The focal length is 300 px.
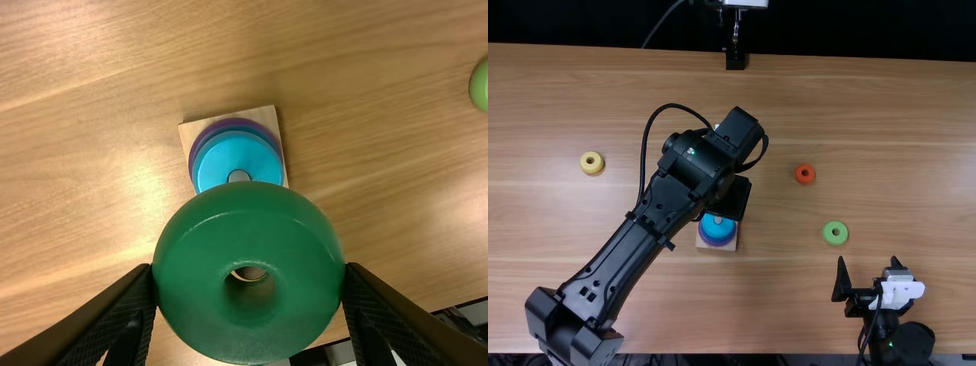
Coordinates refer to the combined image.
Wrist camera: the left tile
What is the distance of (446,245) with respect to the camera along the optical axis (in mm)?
324

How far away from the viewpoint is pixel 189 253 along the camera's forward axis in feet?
0.261

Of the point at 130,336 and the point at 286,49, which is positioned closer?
the point at 130,336

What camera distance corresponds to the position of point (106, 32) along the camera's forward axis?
24.2cm

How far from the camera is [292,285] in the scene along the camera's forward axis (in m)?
0.082

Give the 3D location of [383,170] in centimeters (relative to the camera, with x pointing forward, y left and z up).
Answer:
(29.4, -13.6, 1.1)

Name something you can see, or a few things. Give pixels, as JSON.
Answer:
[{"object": "dark green ring", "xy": [191, 306]}]

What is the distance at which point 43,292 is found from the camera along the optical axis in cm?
30.2

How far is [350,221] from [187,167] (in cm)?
17.3

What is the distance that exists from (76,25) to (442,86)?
12.77 inches

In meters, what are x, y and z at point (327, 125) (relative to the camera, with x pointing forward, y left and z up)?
(0.277, -0.075, 0.052)

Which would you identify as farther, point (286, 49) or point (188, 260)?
point (286, 49)

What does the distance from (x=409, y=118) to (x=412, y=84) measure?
31 millimetres

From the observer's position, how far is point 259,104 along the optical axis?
0.876 feet

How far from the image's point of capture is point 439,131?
28.7 centimetres

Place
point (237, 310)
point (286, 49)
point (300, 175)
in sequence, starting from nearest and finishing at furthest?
point (237, 310), point (286, 49), point (300, 175)

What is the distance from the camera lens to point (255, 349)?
0.087 meters

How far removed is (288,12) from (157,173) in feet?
0.595
